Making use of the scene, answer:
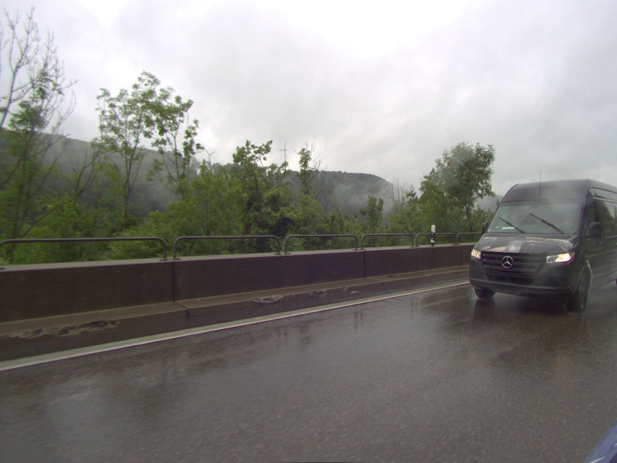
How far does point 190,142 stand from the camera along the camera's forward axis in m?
19.6

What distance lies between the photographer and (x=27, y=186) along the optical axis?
15203mm

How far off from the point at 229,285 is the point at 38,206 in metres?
12.1

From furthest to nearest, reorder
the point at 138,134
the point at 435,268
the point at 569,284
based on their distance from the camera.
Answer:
the point at 138,134
the point at 435,268
the point at 569,284

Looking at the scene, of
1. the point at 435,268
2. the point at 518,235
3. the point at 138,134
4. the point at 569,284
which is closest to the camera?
the point at 569,284

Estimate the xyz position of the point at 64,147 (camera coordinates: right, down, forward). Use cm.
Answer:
(-1073, -356, 1726)

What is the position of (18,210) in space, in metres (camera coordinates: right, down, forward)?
(-11.40, -0.79, 15.53)

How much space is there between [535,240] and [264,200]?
1205 cm

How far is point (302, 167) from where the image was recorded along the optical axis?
23997 millimetres

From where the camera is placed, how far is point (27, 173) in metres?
15.4

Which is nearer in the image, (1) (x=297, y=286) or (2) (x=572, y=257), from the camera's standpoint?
(2) (x=572, y=257)

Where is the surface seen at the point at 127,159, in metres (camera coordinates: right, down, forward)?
(-8.57, -3.27, 18.47)

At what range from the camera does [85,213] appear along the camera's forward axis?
18874 mm

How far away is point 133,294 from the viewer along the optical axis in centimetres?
646

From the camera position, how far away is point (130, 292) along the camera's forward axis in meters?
6.45

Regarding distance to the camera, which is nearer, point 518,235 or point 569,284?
point 569,284

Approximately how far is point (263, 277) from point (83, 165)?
1058cm

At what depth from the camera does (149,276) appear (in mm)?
6621

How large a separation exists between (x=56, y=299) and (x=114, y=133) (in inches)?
533

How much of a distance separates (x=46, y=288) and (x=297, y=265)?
457 cm

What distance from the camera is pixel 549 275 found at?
260 inches

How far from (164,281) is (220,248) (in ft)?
30.0

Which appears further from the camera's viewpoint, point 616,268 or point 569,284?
point 616,268
